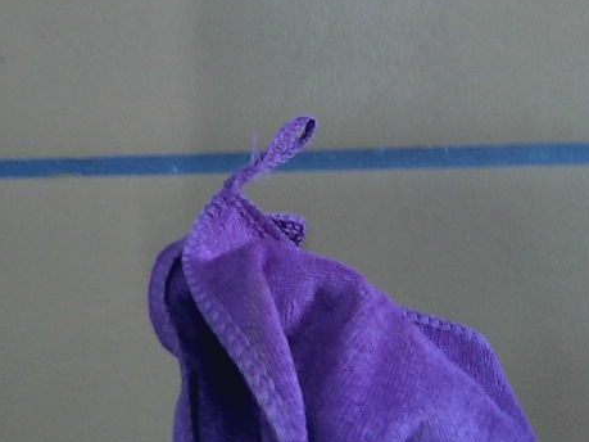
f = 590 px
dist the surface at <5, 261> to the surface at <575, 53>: 12 in.
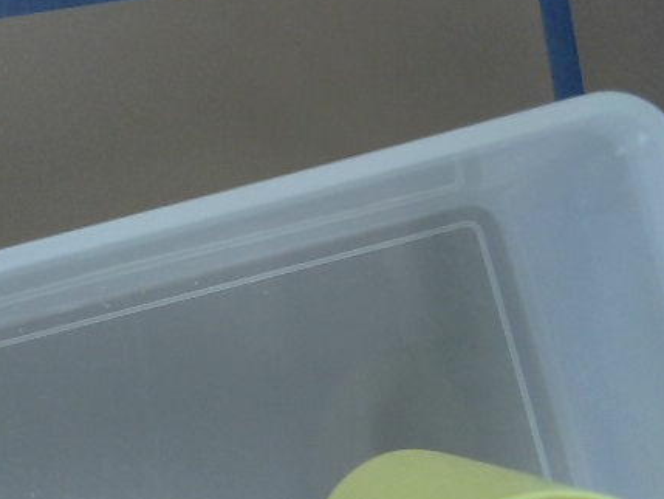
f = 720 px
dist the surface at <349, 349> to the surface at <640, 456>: 4 in.
